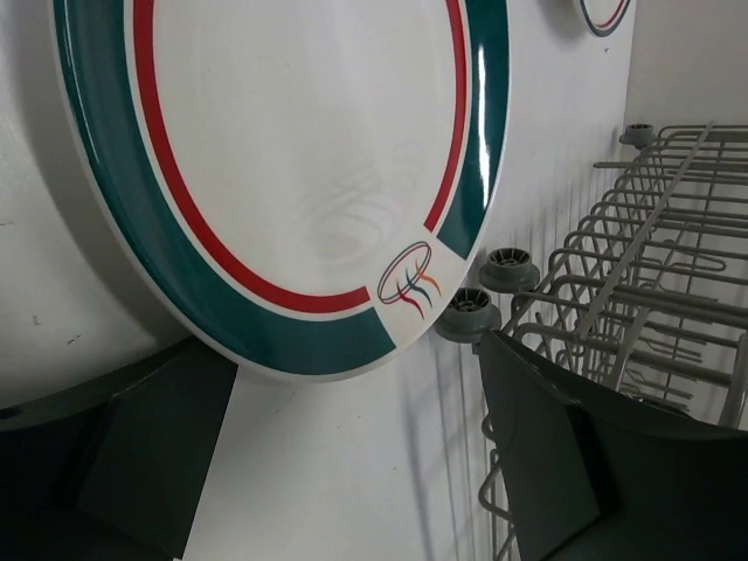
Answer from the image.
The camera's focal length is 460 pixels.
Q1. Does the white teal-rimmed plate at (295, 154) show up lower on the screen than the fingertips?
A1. No.

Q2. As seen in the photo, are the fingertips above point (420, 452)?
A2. Yes.

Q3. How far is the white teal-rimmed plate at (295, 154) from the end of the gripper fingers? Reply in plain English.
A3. Around 6.5 cm, I'd say.

